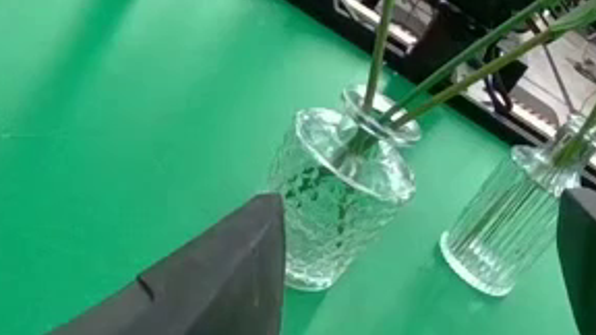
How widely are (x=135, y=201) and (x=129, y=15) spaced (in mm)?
227

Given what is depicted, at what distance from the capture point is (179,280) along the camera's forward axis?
0.250ft

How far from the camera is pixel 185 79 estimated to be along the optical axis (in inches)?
19.13

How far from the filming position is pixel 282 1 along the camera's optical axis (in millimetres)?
752

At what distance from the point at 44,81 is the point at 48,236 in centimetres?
13.1

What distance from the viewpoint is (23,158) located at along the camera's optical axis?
13.39 inches

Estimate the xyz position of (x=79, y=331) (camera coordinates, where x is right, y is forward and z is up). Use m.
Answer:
(-0.020, 0.066, -0.015)

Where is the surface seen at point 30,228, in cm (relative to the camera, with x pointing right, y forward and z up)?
(-11.7, 30.6, -2.6)

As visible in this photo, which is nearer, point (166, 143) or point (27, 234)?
point (27, 234)

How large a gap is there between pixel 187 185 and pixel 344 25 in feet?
1.397

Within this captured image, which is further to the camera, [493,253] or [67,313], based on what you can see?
[493,253]

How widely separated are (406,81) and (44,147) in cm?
49.0

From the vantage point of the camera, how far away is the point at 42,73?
1.335 ft

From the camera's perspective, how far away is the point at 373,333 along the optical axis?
14.02 inches

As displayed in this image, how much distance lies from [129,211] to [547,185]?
25.0 cm

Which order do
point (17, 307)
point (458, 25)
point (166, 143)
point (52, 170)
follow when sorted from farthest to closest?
point (458, 25) > point (166, 143) > point (52, 170) > point (17, 307)

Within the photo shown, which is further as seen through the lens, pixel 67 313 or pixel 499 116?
pixel 499 116

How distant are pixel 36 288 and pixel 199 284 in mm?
231

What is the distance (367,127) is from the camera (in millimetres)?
326

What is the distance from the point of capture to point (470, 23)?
713 millimetres

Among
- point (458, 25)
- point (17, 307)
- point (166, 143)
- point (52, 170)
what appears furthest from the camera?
point (458, 25)

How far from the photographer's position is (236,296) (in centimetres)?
8.4

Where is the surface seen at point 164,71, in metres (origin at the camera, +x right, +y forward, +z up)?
(-0.094, 0.482, 0.069)
